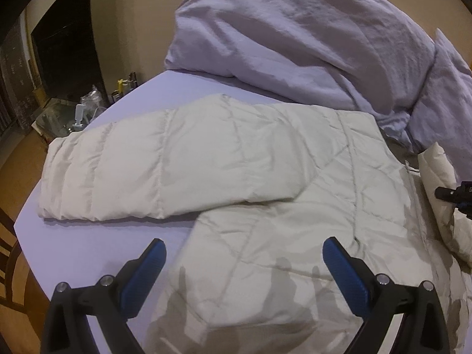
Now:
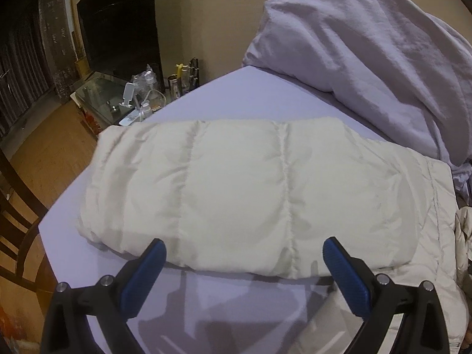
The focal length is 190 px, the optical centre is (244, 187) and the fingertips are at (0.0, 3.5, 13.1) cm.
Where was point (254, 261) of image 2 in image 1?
[131, 205]
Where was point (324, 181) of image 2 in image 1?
[188, 140]
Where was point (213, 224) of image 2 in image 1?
[110, 186]
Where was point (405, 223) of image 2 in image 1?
[279, 162]
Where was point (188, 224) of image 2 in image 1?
[97, 190]
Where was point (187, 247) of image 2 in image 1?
[95, 205]
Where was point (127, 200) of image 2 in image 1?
[64, 183]
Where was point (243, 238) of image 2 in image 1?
[126, 191]
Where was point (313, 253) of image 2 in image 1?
[172, 194]
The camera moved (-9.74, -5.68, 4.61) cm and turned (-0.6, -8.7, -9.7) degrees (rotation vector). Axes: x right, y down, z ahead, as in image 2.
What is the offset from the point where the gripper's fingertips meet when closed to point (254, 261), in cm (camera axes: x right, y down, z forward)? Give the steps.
Match in image 1: (131, 205)
Lens distortion: too large to triangulate
Estimated depth ≈ 13.6 cm
Right of the camera ≈ 0.8 cm
Down from the camera ≈ 5.6 cm
Offset = (right, down, depth) - fingertips = (0.8, 5.6, 13.6) - (0.0, 3.5, 13.1) = (0.8, 2.1, 0.5) cm
Would the fingertips close on that exact spot? no
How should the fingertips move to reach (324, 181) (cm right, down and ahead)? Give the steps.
Match in image 1: (188, 140)
Lens distortion: too large to triangulate
Estimated depth ≈ 16.6 cm
Right of the camera ≈ 7.5 cm
Down from the camera ≈ -0.6 cm
Offset = (right, down, depth) - fingertips = (7.5, -0.6, 16.6) - (0.0, 3.5, 13.1) = (7.5, -4.1, 3.5) cm
Would the fingertips close on that exact spot? no
